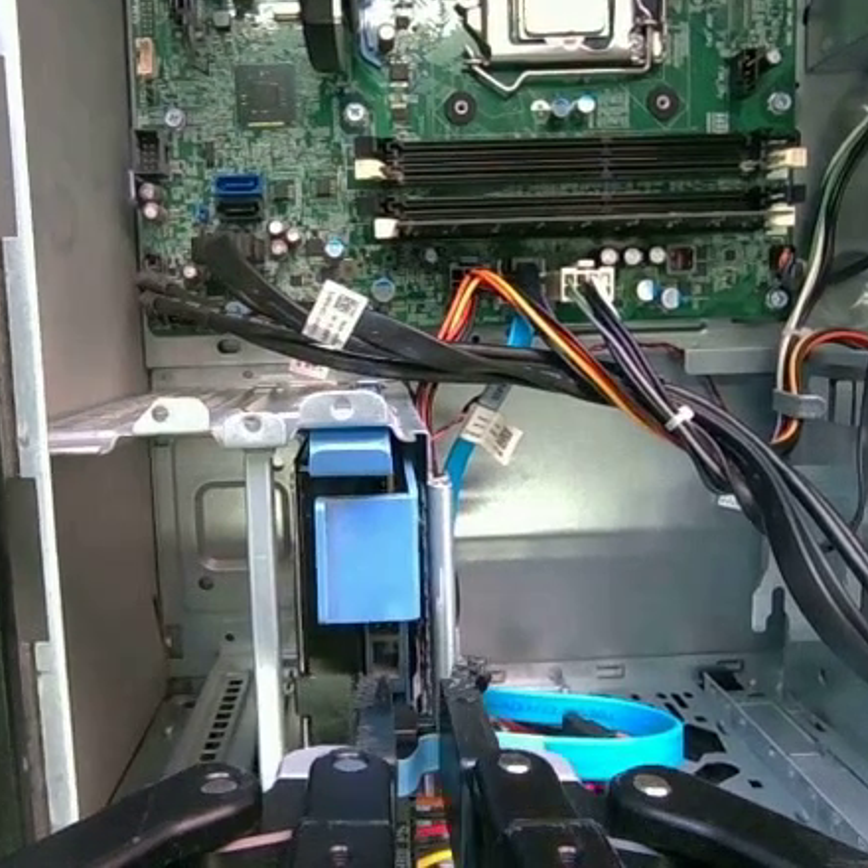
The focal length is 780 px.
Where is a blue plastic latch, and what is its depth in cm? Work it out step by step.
Position in the image: (365, 533)
Edge pixels: (317, 544), (419, 540)
Size in pixels = √((419 − 317)² + (544 − 540)²) = 102 px
True size ≈ 2.1 cm
Distance = focal length × true size ÷ size in pixels = 780 × 2.1 ÷ 102 = 16.1 cm
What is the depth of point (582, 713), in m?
0.187
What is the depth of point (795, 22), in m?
0.289
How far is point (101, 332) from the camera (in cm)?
24.7
